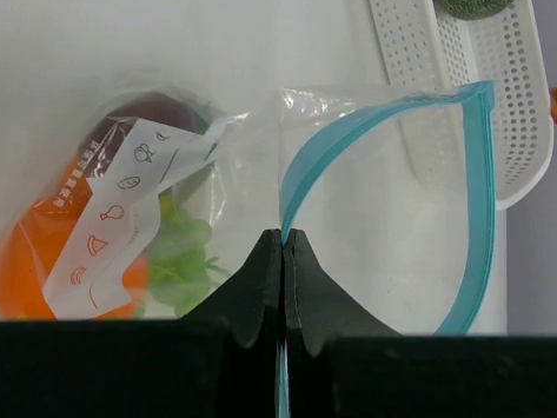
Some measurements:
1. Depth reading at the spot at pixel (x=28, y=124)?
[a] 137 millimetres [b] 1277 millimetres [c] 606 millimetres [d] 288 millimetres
d
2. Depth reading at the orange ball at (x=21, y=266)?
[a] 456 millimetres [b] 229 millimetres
b
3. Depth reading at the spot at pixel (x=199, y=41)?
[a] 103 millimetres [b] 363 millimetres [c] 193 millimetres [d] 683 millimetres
b
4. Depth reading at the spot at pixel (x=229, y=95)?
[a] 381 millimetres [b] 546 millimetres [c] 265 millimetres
a
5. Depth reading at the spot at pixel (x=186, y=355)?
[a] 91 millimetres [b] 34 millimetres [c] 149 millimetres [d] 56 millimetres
b
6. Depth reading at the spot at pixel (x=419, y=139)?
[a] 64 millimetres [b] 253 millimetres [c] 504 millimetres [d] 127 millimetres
c
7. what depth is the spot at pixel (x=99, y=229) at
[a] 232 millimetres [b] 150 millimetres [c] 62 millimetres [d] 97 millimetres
a
